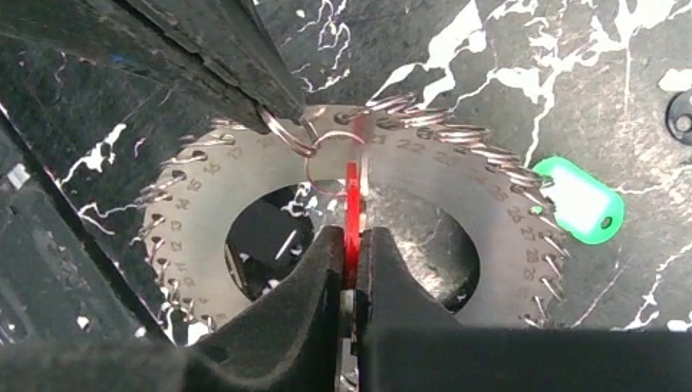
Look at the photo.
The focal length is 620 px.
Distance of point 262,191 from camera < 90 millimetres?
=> no
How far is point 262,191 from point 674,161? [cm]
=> 15.4 centimetres
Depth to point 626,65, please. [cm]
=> 22.7 centimetres
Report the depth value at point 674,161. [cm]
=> 22.7 centimetres
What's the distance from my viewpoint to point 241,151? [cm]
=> 18.7 centimetres
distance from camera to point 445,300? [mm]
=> 254 millimetres
